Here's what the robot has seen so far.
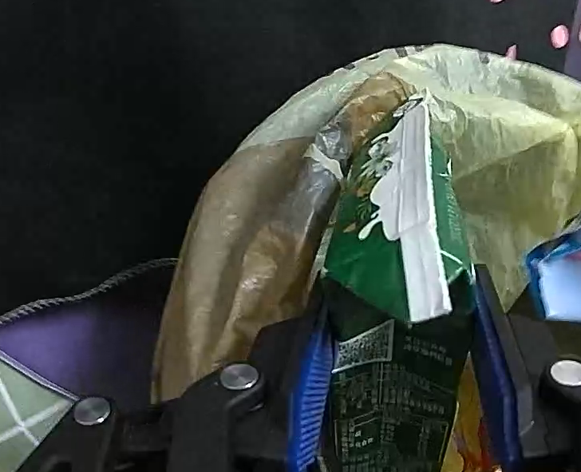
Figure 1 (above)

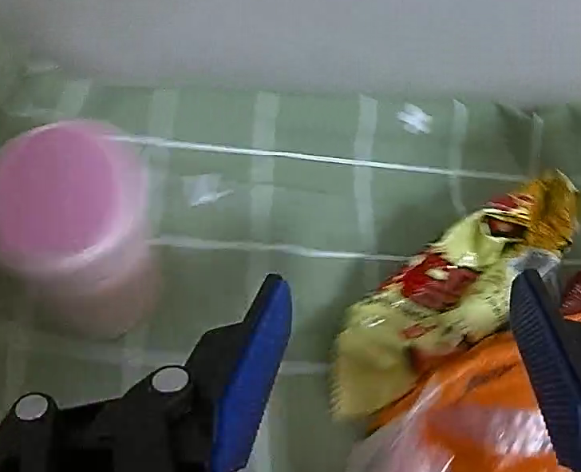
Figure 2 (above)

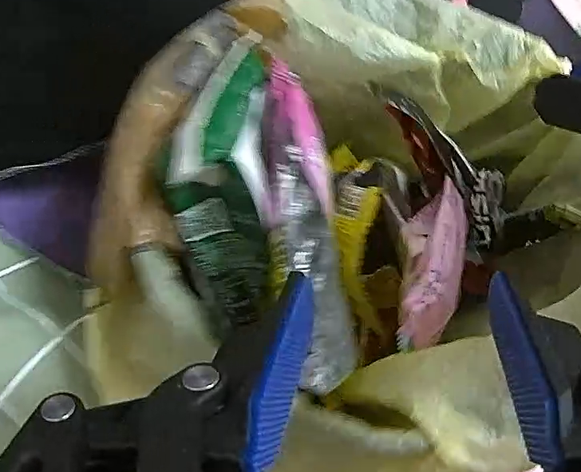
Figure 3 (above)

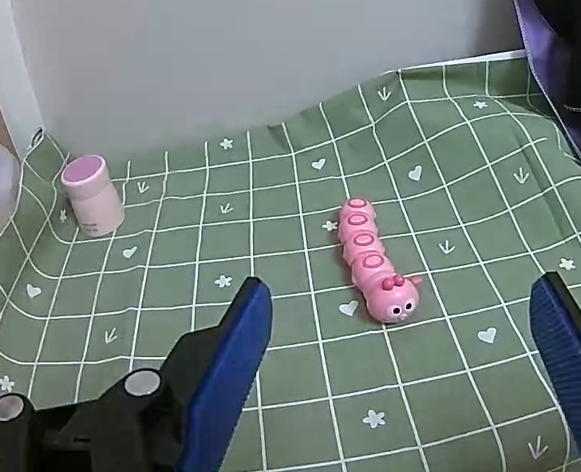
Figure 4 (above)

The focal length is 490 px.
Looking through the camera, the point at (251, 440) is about 0.305 meters away.
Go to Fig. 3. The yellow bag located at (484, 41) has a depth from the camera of 0.211 meters.
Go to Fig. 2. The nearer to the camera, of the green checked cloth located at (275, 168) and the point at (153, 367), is the point at (153, 367).
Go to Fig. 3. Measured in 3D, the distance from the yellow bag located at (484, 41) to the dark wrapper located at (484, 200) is 0.079 meters.
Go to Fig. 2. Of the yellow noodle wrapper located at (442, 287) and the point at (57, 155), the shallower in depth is the point at (57, 155).
